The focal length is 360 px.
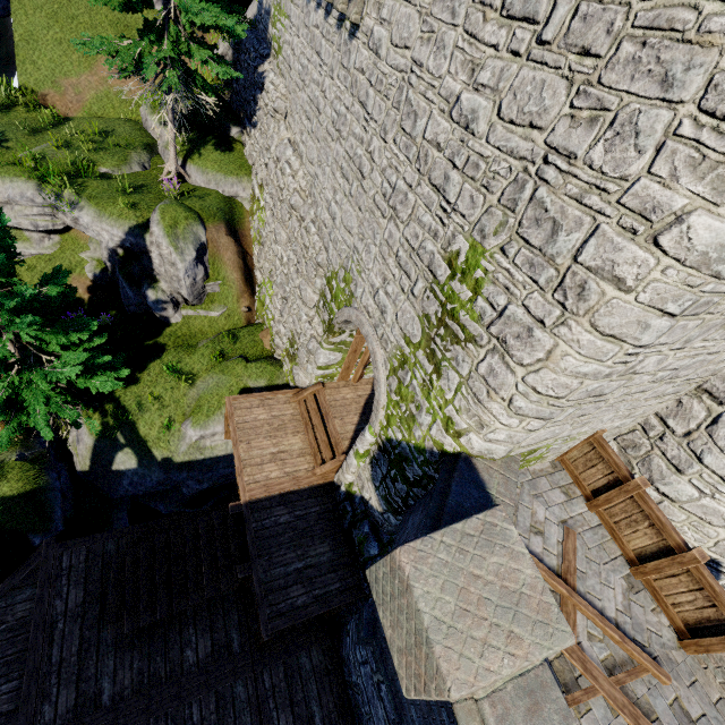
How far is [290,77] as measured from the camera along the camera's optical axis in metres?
11.7

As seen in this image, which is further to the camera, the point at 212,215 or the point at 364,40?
the point at 212,215

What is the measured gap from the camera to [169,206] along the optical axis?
11.8m

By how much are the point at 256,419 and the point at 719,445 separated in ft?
34.0

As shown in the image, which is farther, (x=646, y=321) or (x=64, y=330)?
(x=64, y=330)

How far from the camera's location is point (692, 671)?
5672mm

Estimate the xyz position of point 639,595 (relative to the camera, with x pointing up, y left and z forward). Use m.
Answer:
(-4.00, -4.76, 6.23)

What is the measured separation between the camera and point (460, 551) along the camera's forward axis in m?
3.97

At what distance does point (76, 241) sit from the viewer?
504 inches

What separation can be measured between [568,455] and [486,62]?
6983 mm

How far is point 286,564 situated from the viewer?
8.45 metres

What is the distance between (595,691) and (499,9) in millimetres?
9035

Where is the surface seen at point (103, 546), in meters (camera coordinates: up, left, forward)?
(-4.73, 6.64, 9.30)

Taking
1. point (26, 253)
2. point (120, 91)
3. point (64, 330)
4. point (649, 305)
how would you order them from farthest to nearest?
point (120, 91)
point (26, 253)
point (64, 330)
point (649, 305)

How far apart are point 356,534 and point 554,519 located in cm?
448

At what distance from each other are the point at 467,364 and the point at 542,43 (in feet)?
12.5

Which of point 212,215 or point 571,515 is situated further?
point 212,215

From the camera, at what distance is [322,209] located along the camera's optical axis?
1013 cm

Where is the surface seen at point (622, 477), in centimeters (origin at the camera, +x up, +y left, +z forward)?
(-208, -469, 654)

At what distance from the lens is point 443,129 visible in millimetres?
5465

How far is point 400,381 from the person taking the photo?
7.12 metres

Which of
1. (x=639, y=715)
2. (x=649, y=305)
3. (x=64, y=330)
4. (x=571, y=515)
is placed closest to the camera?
(x=649, y=305)

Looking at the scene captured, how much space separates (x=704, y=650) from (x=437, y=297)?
6858mm
